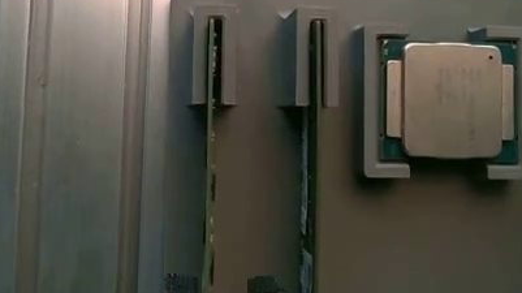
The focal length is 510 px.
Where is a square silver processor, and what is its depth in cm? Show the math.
Pixel: (453, 91)
Edges: (453, 43), (453, 158)
Apparent size = 158 - 43 = 115 px
True size ≈ 4.3 cm
Depth = focal length · true size / apparent size = 510 · 4.3 / 115 = 19.1 cm
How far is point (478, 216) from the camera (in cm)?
20.2
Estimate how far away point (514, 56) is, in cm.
19.5
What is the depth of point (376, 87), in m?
0.19
